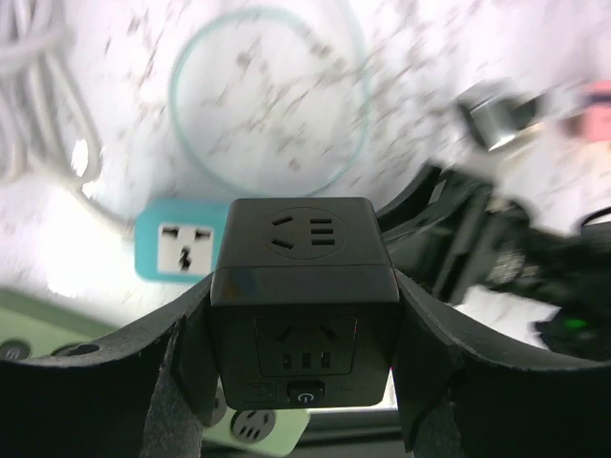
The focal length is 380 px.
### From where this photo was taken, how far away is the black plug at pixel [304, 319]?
Roughly 4.3 inches

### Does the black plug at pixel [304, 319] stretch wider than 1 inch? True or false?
True

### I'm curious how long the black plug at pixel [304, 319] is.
Roughly 3.1 inches

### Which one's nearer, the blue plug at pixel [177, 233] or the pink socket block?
The blue plug

